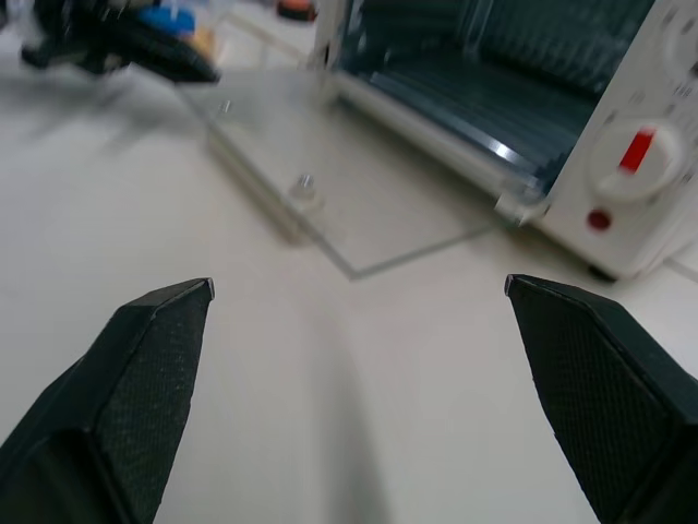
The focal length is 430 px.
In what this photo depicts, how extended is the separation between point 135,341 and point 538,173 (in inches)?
11.13

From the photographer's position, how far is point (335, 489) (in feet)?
0.477

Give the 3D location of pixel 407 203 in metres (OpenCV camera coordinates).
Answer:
(0.044, -0.039, 0.294)

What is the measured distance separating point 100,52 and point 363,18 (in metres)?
0.214

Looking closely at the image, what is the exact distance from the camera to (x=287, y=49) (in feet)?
1.819

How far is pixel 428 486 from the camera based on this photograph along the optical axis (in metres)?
0.150

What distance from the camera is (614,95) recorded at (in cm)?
23.1

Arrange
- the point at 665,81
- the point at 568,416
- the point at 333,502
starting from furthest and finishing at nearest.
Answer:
1. the point at 665,81
2. the point at 333,502
3. the point at 568,416

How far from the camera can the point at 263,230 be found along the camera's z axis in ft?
0.819

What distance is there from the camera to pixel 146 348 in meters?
0.069

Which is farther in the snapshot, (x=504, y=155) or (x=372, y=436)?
(x=504, y=155)

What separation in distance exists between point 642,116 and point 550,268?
96 mm

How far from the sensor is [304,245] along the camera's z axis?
246 mm

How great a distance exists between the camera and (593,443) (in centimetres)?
6.9

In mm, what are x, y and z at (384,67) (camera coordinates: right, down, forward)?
(40, -183, 407)

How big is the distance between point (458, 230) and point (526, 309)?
0.629 ft

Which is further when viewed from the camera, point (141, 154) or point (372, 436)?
point (141, 154)

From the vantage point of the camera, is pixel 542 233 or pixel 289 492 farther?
pixel 542 233

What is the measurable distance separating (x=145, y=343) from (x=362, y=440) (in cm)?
11.3

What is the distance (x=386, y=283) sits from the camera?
0.232 meters

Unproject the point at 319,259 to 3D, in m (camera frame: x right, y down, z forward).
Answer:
(-0.013, -0.001, 0.238)

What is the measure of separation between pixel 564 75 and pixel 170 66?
1.195 feet

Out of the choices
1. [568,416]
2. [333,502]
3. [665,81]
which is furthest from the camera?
[665,81]
